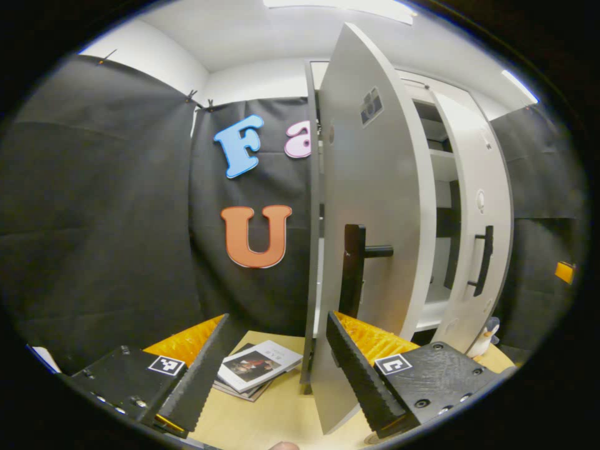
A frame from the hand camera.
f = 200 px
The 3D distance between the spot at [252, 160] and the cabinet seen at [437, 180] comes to 32 in.
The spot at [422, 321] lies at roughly 14 in from the camera.
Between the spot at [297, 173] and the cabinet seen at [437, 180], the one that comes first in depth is the cabinet seen at [437, 180].
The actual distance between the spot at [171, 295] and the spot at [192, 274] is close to 6 in.
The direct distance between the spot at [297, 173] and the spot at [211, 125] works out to 23 in.
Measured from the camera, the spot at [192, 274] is 32 in away.
